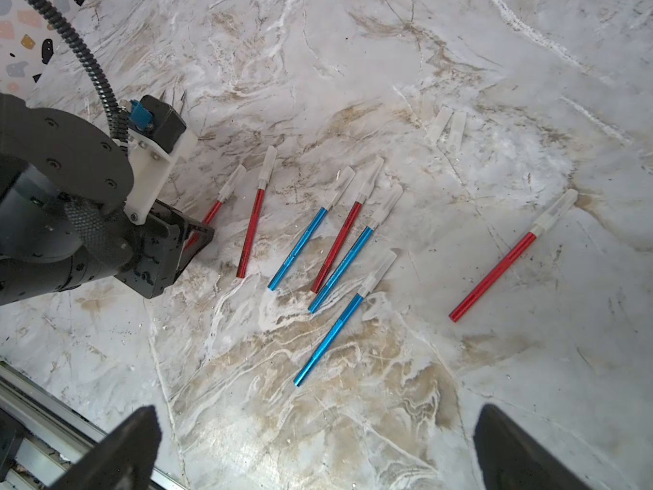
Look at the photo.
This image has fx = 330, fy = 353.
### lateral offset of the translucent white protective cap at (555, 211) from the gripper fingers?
Best guess: 19.4 cm right.

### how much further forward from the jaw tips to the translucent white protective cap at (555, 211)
About 18.9 cm along the axis.

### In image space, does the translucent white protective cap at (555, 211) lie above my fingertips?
Yes.

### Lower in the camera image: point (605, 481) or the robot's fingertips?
Point (605, 481) is lower in the camera image.

